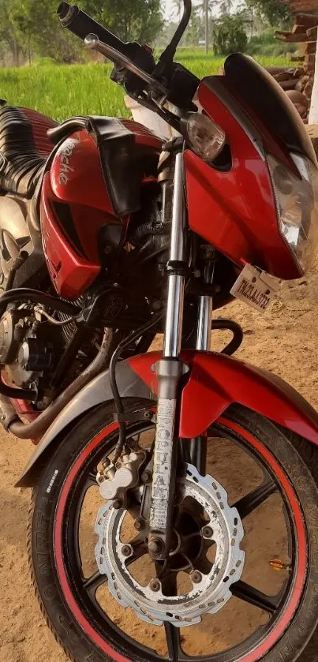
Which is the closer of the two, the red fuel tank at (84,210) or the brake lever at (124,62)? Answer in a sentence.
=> Looking at the red fuel tank at (84,210) and the brake lever at (124,62), the camera sits closer to the brake lever.
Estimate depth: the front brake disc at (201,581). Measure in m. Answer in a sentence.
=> The estimated depth of the front brake disc at (201,581) from the camera is 1.68 metres.
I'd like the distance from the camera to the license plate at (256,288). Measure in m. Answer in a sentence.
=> Along the camera's viewing axis, the license plate at (256,288) is 1.62 metres out.
